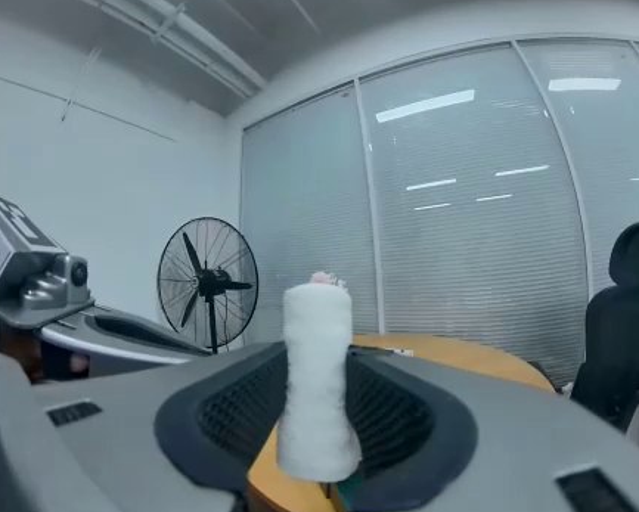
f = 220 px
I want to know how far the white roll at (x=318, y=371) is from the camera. Roughly 4.2 inches from the viewpoint.
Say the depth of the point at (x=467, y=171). Around 42.2 inches.
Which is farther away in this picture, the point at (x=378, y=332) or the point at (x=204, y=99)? The point at (x=204, y=99) is more distant.
